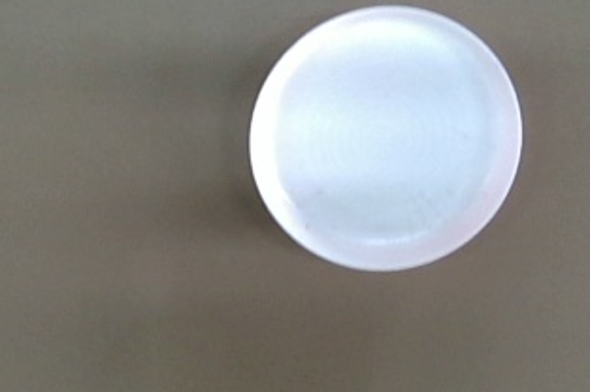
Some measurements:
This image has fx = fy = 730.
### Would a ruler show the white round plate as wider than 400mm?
no

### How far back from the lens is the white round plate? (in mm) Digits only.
512

